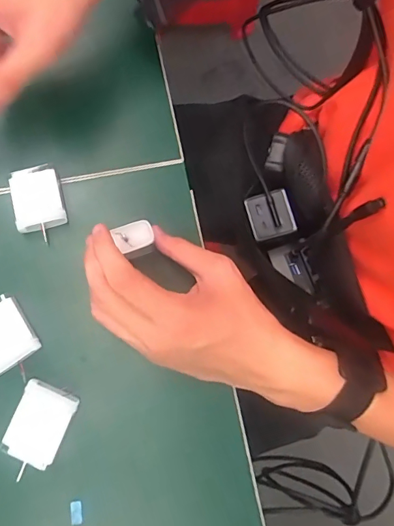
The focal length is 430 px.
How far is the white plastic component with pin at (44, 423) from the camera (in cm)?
32.2
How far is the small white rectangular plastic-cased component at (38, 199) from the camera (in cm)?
36.7
